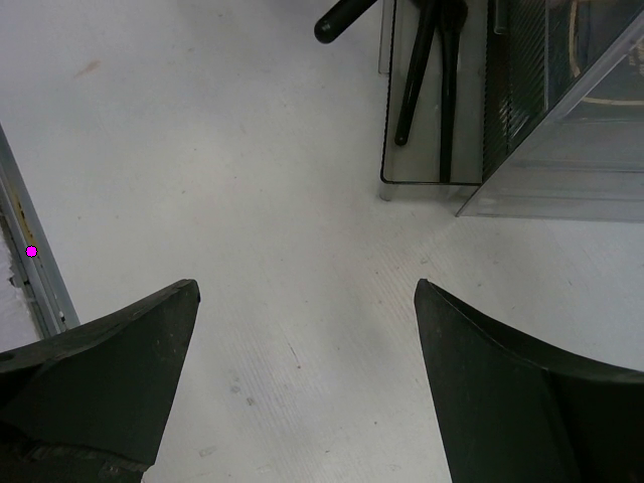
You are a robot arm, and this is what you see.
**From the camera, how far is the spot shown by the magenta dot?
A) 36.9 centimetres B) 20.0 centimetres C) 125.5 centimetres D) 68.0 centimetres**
A) 36.9 centimetres

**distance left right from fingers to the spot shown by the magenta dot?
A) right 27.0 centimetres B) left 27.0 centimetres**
B) left 27.0 centimetres

